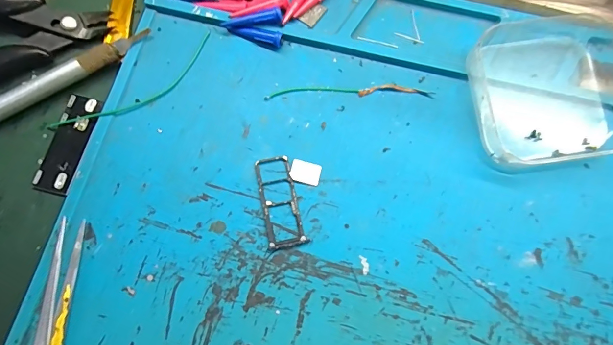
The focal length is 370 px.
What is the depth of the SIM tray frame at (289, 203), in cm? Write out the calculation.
Endpoints: (274, 157), (290, 248)
True span ≈ 3.9 cm
Span in pixels = √((290 - 274)² + (248 - 157)²) = 92 px
Depth = focal length × true span / span in pixels = 370 × 3.9 / 92 = 15.7 cm
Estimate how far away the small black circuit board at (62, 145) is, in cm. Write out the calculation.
Endpoints: (86, 96), (47, 192)
True span ≈ 4.4 cm
Span in pixels = √((86 - 47)² + (192 - 96)²) = 104 px
Depth = focal length × true span / span in pixels = 370 × 4.4 / 104 = 15.7 cm
